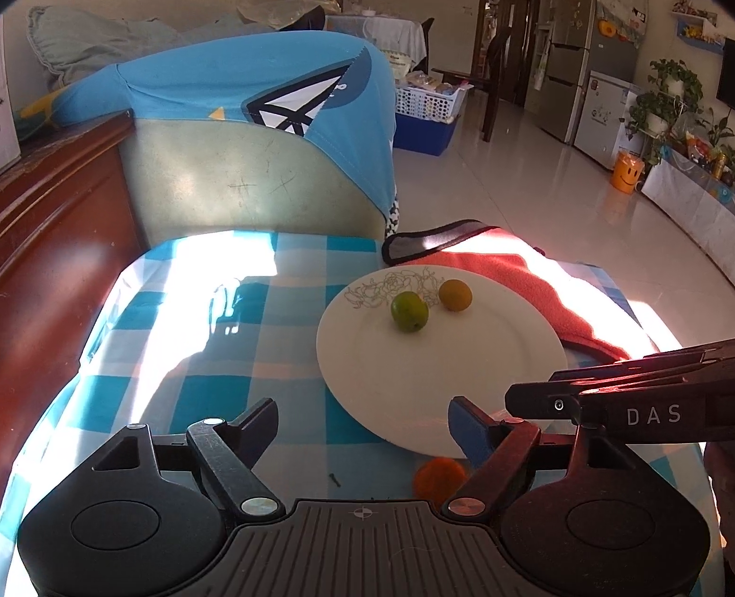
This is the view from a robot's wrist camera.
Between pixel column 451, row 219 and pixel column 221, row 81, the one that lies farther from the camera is pixel column 451, row 219.
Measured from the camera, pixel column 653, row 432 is eight centimetres away.
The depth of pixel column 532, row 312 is thirty-one centimetres.
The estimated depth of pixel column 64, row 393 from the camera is twenty-one centimetres.
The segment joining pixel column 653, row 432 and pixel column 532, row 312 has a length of twenty-three centimetres.
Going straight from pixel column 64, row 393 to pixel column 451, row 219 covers one hundred fifteen centimetres.
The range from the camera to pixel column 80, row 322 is twenty-six centimetres.
